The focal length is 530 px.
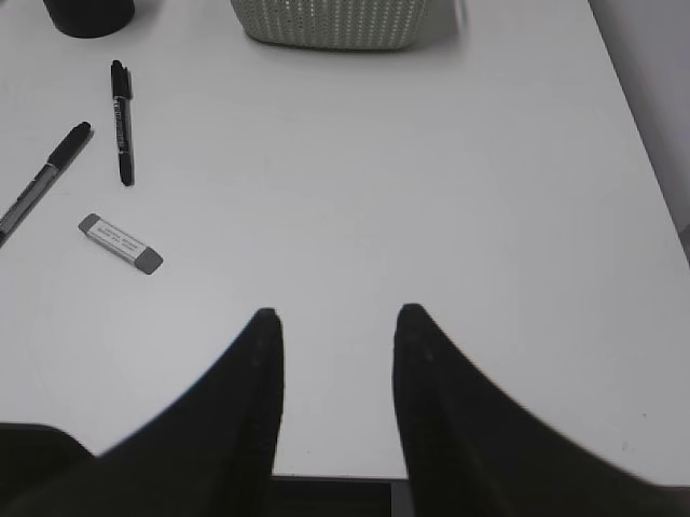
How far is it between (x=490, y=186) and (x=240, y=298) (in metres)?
0.21

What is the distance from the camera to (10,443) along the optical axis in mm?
298

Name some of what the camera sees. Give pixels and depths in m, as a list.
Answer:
- eraser [120, 245]: 0.355 m
- pen [123, 121]: 0.422 m

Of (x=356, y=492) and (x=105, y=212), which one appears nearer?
(x=356, y=492)

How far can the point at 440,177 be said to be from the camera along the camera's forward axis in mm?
413

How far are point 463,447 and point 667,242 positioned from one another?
15.34 inches

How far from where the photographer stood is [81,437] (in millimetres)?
300

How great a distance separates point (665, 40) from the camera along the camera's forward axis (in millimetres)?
467

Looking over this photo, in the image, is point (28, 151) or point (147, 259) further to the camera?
point (28, 151)

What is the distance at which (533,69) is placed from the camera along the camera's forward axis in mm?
486

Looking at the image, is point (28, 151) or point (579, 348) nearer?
point (579, 348)

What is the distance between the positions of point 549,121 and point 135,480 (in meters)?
0.46

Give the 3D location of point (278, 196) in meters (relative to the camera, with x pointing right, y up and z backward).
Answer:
(-0.051, 0.032, -0.396)

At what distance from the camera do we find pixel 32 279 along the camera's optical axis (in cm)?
35.0

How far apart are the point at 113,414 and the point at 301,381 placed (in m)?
0.11

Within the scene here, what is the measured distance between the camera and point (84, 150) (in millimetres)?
411

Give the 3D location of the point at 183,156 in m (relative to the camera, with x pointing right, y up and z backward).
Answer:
(-0.127, 0.064, -0.412)

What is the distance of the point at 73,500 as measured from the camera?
0.06m
